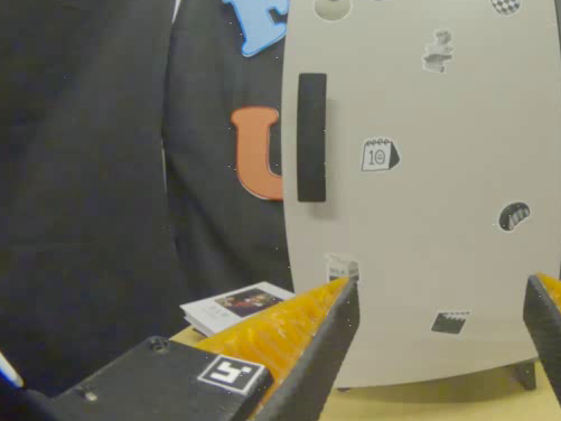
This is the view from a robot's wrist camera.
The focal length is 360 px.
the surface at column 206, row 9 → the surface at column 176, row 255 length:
104.1 centimetres
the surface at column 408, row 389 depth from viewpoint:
56.5 centimetres
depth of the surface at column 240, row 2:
113.7 centimetres
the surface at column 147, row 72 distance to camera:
112.2 centimetres
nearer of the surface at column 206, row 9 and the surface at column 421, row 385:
the surface at column 421, row 385
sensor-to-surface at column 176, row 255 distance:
129.2 centimetres
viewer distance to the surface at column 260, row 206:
120.3 centimetres
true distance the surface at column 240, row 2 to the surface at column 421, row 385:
142.1 centimetres
